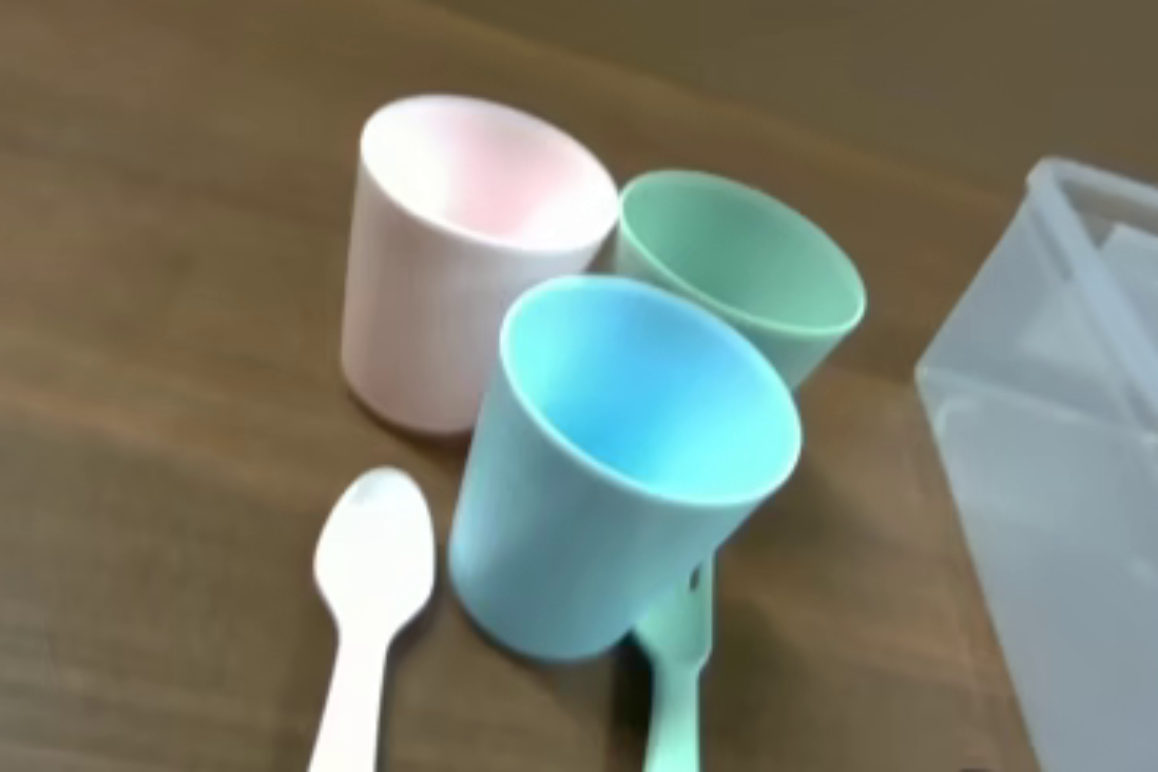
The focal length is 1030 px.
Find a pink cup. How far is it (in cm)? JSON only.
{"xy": [485, 191], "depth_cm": 32.5}
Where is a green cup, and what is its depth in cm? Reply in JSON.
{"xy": [716, 245], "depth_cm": 32.8}
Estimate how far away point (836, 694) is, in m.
0.303
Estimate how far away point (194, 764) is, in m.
0.235
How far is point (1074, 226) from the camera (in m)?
0.348
